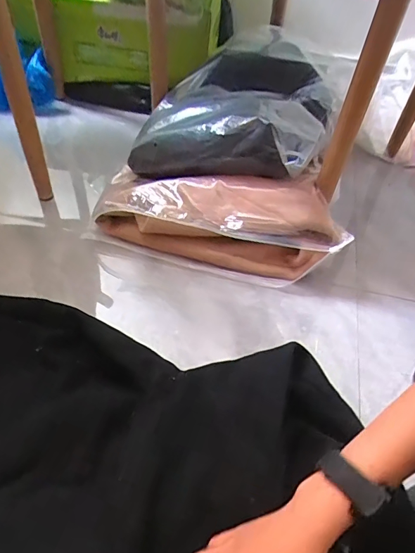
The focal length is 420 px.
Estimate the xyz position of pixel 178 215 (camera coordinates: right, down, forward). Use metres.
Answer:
(-0.042, -0.088, 0.610)

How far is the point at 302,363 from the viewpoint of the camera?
1.564ft

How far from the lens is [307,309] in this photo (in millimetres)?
615

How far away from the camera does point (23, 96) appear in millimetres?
568

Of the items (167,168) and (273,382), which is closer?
(273,382)

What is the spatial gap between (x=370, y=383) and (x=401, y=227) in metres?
0.336

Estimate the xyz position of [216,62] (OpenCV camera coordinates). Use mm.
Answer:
(15, -360, 708)

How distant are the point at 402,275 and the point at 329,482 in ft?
1.476

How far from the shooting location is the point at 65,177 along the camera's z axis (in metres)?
1.079

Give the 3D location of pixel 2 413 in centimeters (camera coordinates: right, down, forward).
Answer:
(-23.0, 15.4, 47.3)

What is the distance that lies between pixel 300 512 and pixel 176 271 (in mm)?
390

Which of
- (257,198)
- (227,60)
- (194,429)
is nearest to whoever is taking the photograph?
(194,429)

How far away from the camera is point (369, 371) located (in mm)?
559

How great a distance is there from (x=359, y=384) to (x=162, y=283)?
1.003 ft

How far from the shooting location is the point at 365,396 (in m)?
0.537

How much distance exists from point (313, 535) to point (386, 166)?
2.392ft

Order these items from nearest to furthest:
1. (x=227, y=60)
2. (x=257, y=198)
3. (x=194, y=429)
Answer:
(x=194, y=429)
(x=257, y=198)
(x=227, y=60)

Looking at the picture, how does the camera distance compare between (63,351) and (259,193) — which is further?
(259,193)

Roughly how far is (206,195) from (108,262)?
17.7 cm

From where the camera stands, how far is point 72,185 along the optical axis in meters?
1.094

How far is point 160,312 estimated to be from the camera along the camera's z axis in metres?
0.588

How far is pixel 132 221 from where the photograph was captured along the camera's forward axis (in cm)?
65.6
